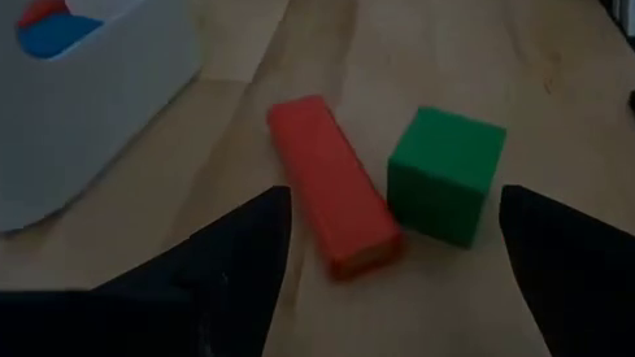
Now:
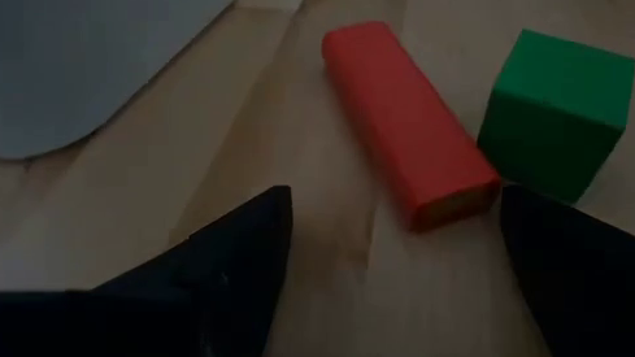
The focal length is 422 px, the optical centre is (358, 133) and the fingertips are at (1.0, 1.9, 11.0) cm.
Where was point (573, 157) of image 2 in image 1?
[457, 213]
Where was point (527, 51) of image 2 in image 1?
[421, 126]
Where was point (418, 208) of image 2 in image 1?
[336, 264]
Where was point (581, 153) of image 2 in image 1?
[462, 210]
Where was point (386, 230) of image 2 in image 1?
[313, 282]
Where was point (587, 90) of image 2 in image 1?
[464, 159]
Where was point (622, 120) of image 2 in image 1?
[486, 184]
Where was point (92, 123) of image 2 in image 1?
[65, 197]
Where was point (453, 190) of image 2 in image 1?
[363, 247]
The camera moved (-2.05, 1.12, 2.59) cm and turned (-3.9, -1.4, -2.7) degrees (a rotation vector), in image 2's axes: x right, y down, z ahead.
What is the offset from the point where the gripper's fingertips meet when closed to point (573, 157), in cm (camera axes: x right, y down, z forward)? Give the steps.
In image 1: (457, 213)
Lens distortion: small
With the camera's turn undone = (457, 213) rotated by (3.9, 1.4, 2.7) degrees = (464, 189)
Disparity in x = 464 − 573 = -109 px
Pixels from centre = 464 − 358 = 106 px
Depth = (focal length × move right − pixels from centre × move ahead) ÷ disparity = (422 × (-2.05) − 106 × 2.59) ÷ (-109) = (-865.1 − 274.54) ÷ (-109) = -1139.64 ÷ (-109) = 10.5 cm
Right of the camera = (x − centre x) × depth ÷ focal length = (573 − 358) × 10.5 ÷ 422 = 5.3 cm
Down from the camera = (y − centre y) × depth ÷ focal length = (157 − 133) × 10.5 ÷ 422 = 0.6 cm
Offset = (right, down, depth) − fingertips = (5.3, 0.6, 10.5) − (1.0, 1.9, 11.0) = (4.3, -1.3, -0.5) cm
Would closing now pinch that exact spot? maybe
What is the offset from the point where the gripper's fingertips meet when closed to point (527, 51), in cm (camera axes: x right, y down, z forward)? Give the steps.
In image 1: (421, 126)
Lens distortion: small
With the camera's turn undone = (421, 126) rotated by (3.9, 1.4, 2.7) degrees = (433, 100)
Disparity in x = 433 − 527 = -94 px
Pixels from centre = 433 − 358 = 75 px
Depth = (focal length × move right − pixels from centre × move ahead) ÷ disparity = (422 × (-2.05) − 75 × 2.59) ÷ (-94) = (-865.1 − 194.25) ÷ (-94) = -1059.35 ÷ (-94) = 11.3 cm
Right of the camera = (x − centre x) × depth ÷ focal length = (527 − 358) × 11.3 ÷ 422 = 4.5 cm
Down from the camera = (y − centre y) × depth ÷ focal length = (51 − 133) × 11.3 ÷ 422 = -2.2 cm
Offset = (right, down, depth) − fingertips = (4.5, -2.2, 11.3) − (1.0, 1.9, 11.0) = (3.5, -4.1, 0.3) cm
Would closing now pinch that exact spot? no
